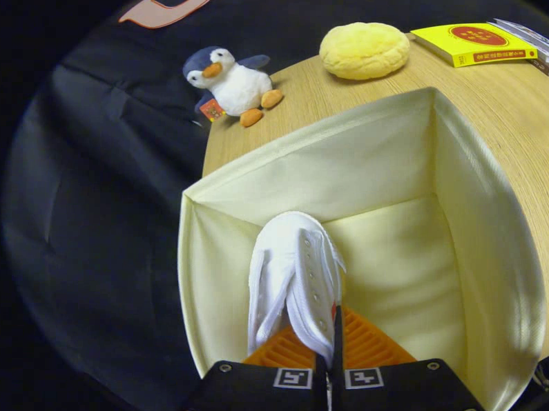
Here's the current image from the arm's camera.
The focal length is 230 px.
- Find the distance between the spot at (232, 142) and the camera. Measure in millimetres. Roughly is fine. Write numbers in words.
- Four hundred seventy millimetres.
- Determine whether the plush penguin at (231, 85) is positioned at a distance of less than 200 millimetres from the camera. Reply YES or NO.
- NO.
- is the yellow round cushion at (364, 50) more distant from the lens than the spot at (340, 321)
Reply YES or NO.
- YES.
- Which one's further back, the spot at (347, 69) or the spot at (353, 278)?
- The spot at (347, 69).
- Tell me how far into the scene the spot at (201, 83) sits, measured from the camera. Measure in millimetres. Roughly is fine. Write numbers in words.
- Three hundred fifty-six millimetres.
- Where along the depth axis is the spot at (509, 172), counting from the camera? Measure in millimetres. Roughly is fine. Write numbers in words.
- One hundred sixty millimetres.
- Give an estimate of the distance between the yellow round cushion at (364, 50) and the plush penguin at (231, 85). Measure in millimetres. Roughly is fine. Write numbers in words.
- Two hundred forty-eight millimetres.
